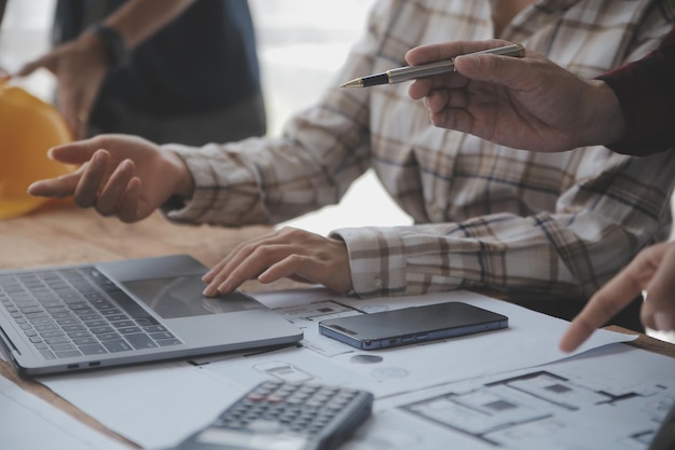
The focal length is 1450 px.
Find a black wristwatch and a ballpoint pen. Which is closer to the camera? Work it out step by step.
Black wristwatch: pixel (112, 45), depth ≈ 156.6 cm
Ballpoint pen: pixel (426, 68), depth ≈ 107.2 cm
Compare the depths: 107.2 < 156.6
Closer: ballpoint pen
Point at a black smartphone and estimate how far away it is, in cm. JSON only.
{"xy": [412, 325], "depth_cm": 102.6}
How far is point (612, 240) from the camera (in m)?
1.19
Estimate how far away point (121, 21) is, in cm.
158.3
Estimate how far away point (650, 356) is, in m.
1.00
